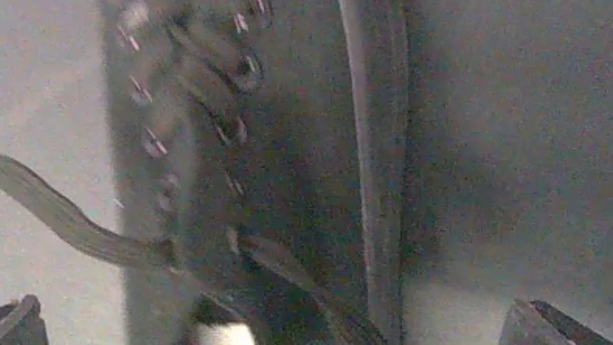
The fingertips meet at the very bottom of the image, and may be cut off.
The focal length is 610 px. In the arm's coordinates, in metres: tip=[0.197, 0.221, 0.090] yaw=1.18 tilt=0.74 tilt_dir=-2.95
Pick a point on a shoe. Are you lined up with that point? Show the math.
Shoe: pixel (253, 24)
Where the gripper would land, going straight down: (378, 293)
Error right in the image ≈ -0.026 m
Error up in the image ≈ 0.066 m
Image right, in the arm's axes = (cos(yaw), sin(yaw)) = (cos(1.18), sin(1.18)) = (0.381, 0.925)
Image up, in the arm's axes = (-sin(yaw), cos(yaw)) = (-0.925, 0.381)
Move = error right × image right + error up × image up = -0.026 × (0.381, 0.925) + 0.066 × (-0.925, 0.381) = (-0.071, 0.001) m
New position = tip + move = (0.197, 0.221) + (-0.071, 0.001) = (0.126, 0.222) m
Length of the move = √((-0.071)² + 0.001²) = 0.071 m
Lined up (within 0.02 m)? 0.071 ≥ 0.02, so no
